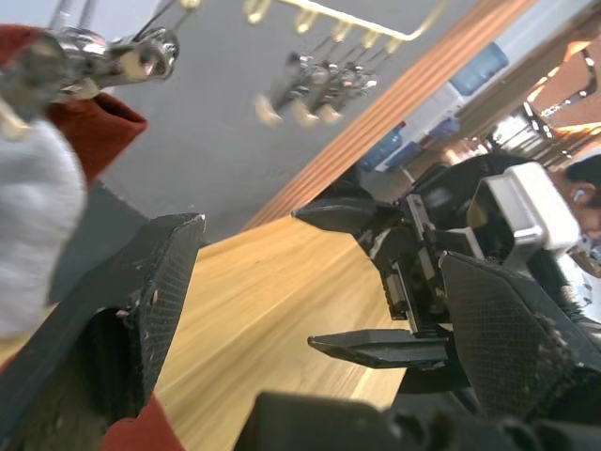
the spot at <405, 225> distance from lens = 22 cm
the spot at <135, 394> camera depth = 7 cm
the spot at <310, 264> or the spot at <507, 390> nearer camera = the spot at <507, 390>
distance camera to the spot at <285, 331> = 44 cm
